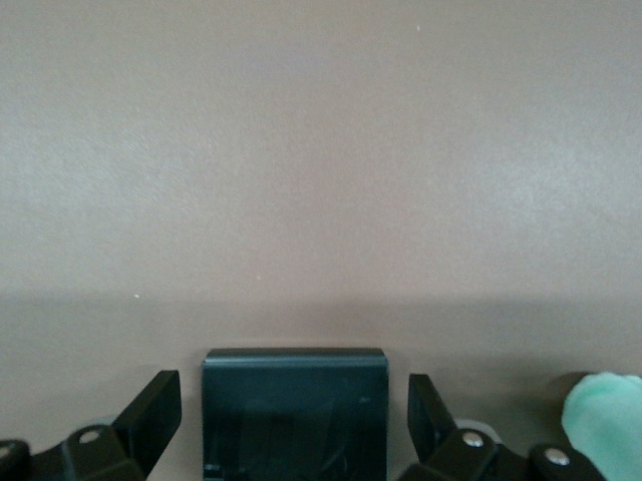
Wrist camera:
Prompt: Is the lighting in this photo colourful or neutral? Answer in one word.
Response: Neutral

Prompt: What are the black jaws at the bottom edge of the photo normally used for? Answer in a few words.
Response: Gripping and holding objects

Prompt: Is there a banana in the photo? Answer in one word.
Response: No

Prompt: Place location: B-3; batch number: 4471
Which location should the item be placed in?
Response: The item should be placed in location B-3.

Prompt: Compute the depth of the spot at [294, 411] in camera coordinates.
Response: 0.150 meters.

